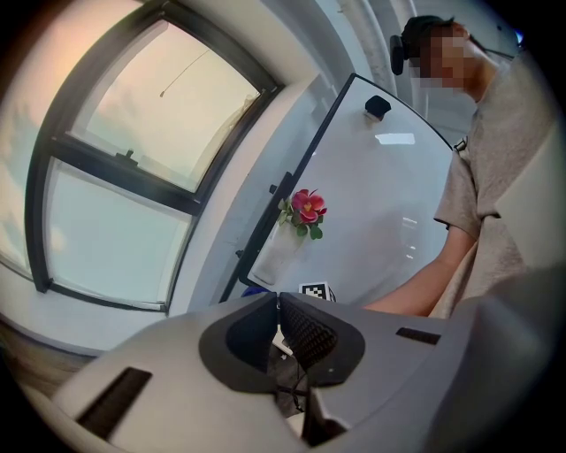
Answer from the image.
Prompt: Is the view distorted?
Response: Yes, it has strong fisheye distortion.

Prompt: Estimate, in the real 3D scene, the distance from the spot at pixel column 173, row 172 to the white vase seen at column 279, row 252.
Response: roughly 64.9 cm

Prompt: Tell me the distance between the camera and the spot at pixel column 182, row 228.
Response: It's about 60.5 cm away.

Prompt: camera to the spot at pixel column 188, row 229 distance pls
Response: Close to 61.0 cm.

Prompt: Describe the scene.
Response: A wide, tilted view shows a white table beside a large window, with a pink-red flower in a white vase and a small dark object on it. A person in a light short-sleeved top and a dark cap stands at the right, with their face pixelated. The grey and black gripper fills the bottom of the picture, near a small black-and-white patterned marker.

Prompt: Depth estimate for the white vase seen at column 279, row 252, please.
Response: It's about 28.4 cm away.

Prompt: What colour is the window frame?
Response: Dark grey or black.

